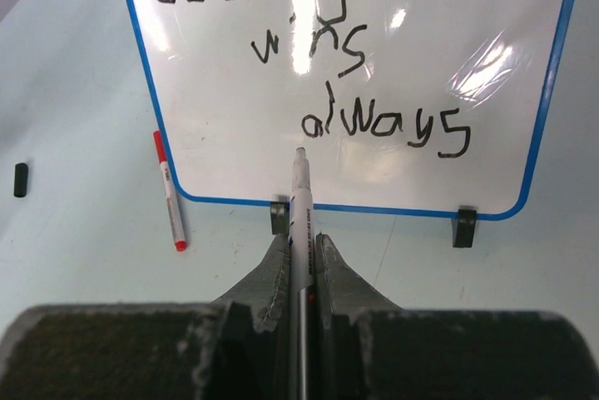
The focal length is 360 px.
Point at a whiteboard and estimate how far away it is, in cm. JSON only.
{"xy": [400, 85], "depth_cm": 24.8}
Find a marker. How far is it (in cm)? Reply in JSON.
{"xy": [172, 200], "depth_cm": 36.0}
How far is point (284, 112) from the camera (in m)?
0.280
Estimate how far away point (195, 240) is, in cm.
34.7
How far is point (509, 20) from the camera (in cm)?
21.4
